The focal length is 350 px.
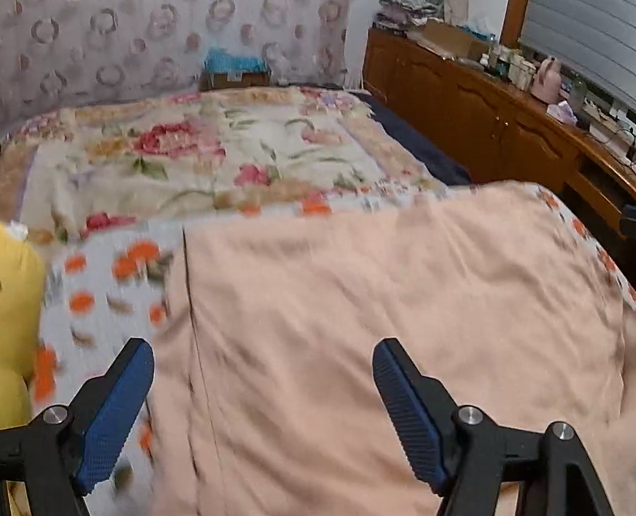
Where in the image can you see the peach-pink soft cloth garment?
(385, 329)

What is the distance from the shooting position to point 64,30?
1.141 meters

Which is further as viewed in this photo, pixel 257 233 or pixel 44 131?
pixel 44 131

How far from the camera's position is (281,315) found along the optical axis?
238mm

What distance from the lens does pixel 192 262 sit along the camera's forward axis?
25.4cm

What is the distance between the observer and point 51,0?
99.4 centimetres

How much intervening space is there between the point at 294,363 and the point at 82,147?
97.5cm

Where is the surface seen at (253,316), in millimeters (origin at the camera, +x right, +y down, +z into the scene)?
(-43, 40, 232)

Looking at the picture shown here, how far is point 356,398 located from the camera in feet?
0.675

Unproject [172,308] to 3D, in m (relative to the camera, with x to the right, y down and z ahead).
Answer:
(-0.097, 0.034, 0.223)

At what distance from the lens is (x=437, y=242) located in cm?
32.4

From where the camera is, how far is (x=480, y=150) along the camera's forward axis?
1493 millimetres

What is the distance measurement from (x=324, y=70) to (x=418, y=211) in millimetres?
1935

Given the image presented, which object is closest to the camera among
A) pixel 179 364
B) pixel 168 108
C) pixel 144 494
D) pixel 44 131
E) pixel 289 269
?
pixel 144 494

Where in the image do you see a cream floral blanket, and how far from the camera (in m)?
(202,158), 0.845 m

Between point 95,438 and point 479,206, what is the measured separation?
419 millimetres

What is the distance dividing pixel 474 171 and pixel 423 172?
2.414 feet

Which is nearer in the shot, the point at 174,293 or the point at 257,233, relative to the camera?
the point at 174,293

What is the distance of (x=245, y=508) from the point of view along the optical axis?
0.147m
